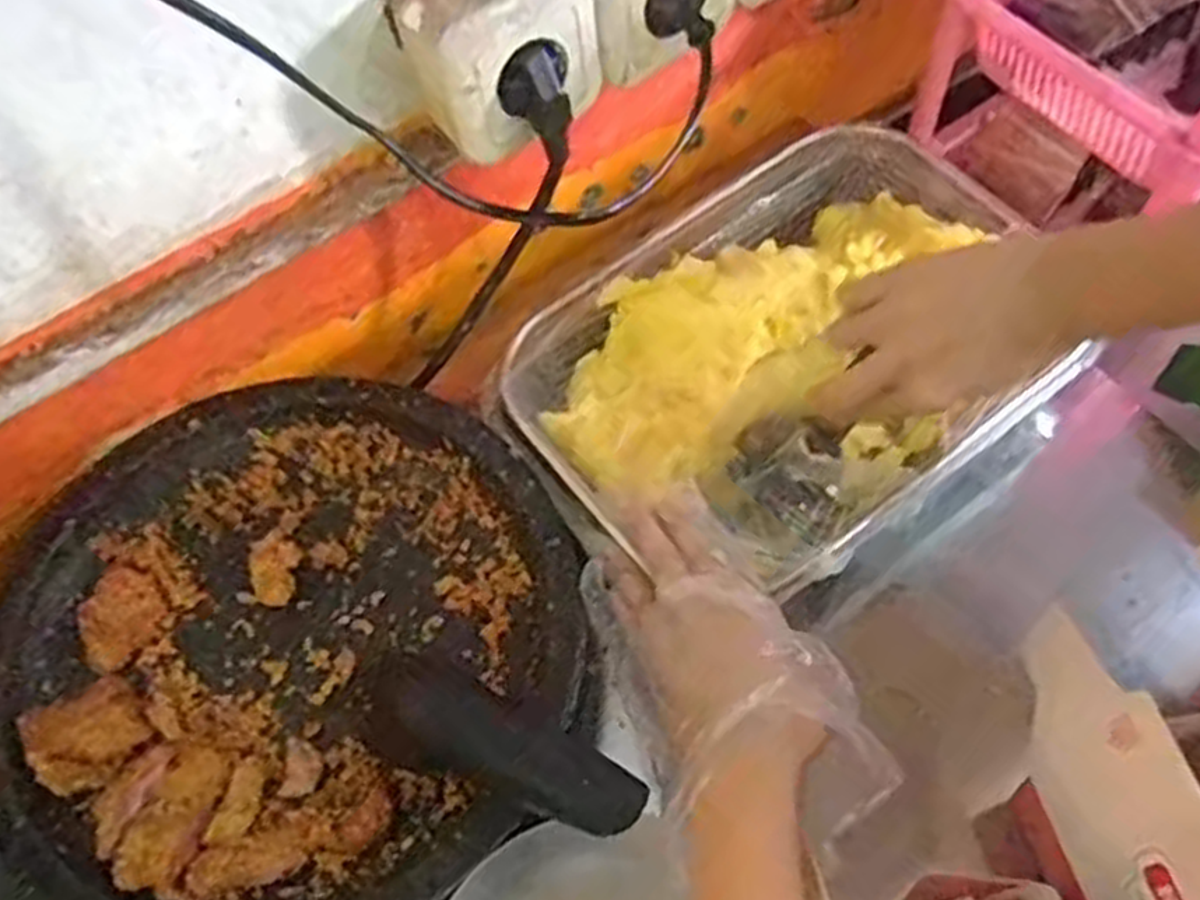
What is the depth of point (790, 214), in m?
0.53
